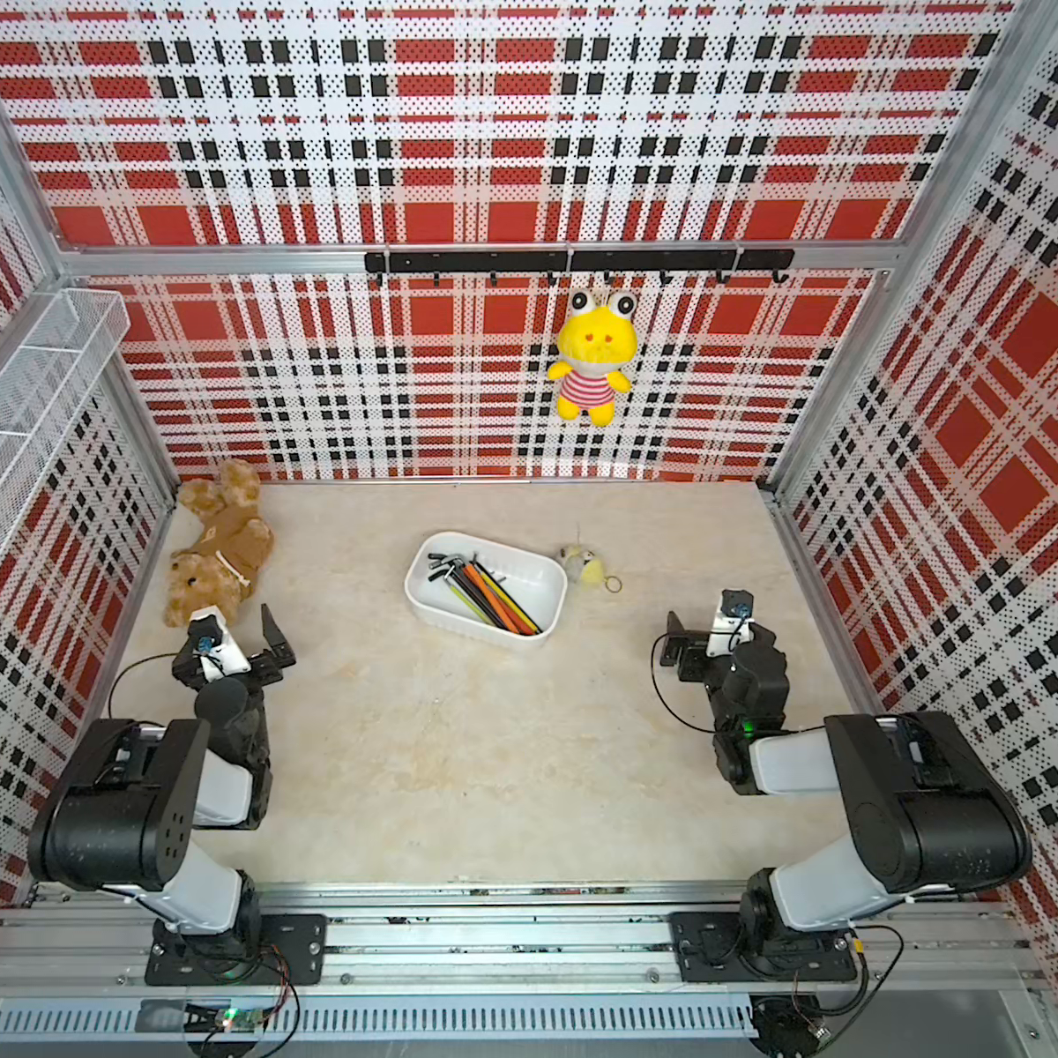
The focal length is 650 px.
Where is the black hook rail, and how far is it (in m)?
(550, 262), 0.905 m
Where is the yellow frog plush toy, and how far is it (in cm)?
(596, 338), 93.0 cm
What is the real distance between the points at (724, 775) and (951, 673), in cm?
39.4
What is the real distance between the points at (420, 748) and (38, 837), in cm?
52.9
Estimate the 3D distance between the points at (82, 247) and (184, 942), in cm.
88.7
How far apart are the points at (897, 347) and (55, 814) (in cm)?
117.6
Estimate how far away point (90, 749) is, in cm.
50.8
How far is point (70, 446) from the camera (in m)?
0.974
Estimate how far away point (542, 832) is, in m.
0.841
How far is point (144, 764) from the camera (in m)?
0.536
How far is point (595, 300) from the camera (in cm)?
93.2
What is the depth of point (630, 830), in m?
0.846
